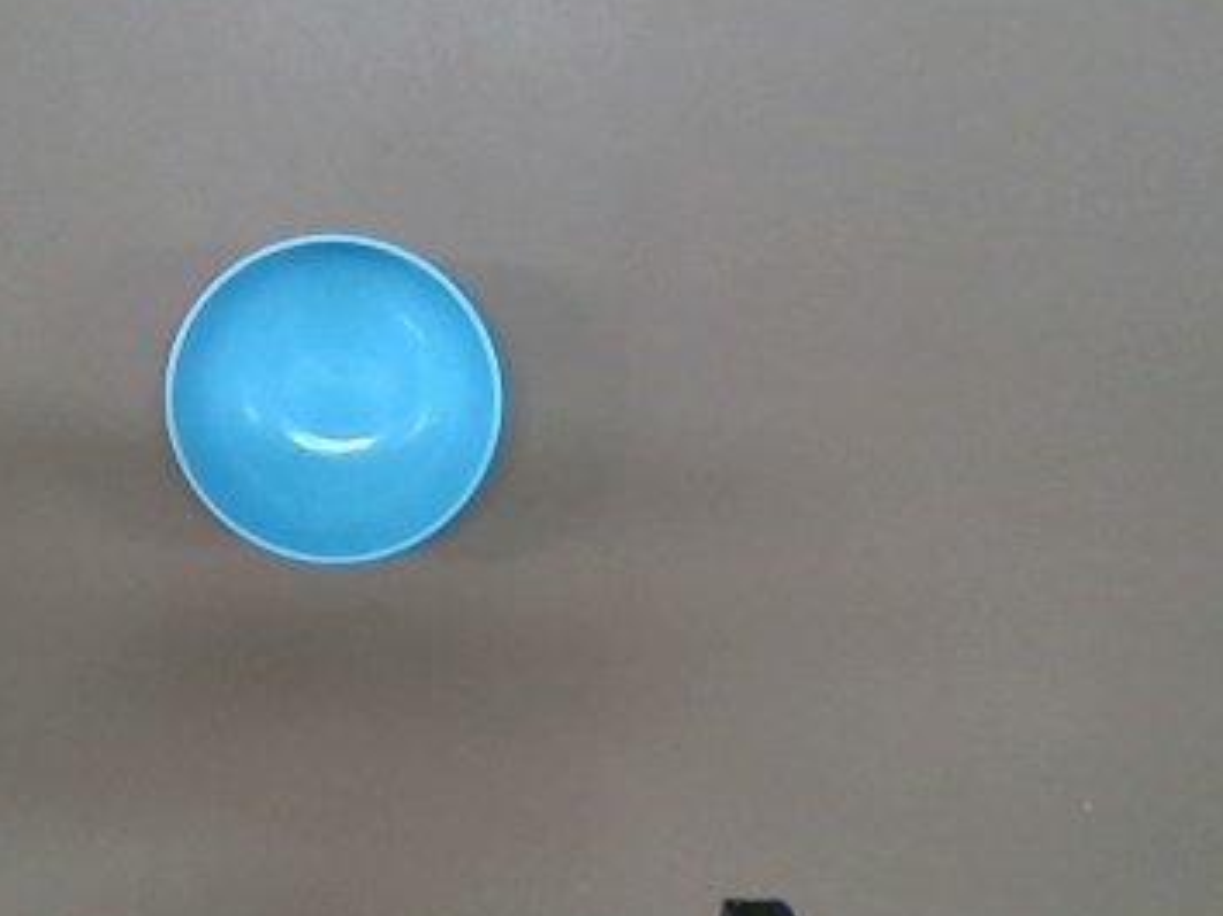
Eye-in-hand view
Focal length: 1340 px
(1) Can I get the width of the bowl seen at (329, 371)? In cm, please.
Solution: 13.6 cm
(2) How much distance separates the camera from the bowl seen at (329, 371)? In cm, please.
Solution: 57.8 cm
